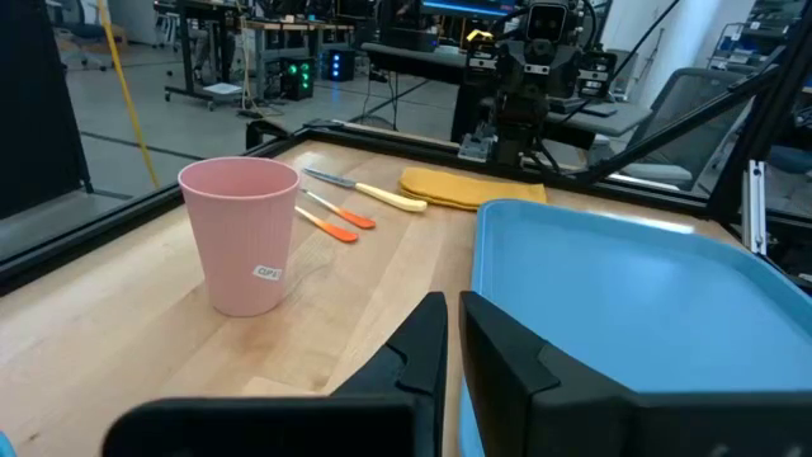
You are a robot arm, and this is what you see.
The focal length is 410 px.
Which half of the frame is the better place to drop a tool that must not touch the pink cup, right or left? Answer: Right
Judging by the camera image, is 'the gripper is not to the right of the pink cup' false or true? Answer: False
